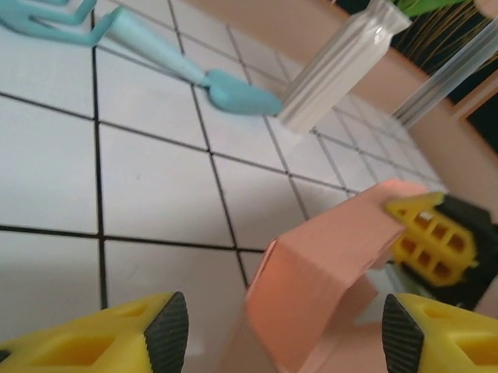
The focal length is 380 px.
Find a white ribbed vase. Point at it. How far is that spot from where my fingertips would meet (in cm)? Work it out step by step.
Where the fingertips would meet: pixel (285, 310), depth: about 9.4 cm
White ribbed vase: pixel (362, 41), depth: about 41.2 cm
Ahead = object depth - fingertip depth = 41.2 - 9.4 = 31.8 cm
Right of the fingertips: about 8.8 cm
Down from the fingertips: about -17.5 cm
Distance = sqrt(ahead^2 + right^2 + down^2) = sqrt(31.8^2 + 8.8^2 + (-17.5)^2) = 37.3 cm
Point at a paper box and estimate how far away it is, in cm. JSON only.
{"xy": [295, 345], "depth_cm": 16.0}
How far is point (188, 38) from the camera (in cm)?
47.0
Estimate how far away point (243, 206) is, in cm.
32.6
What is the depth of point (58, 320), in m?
0.181
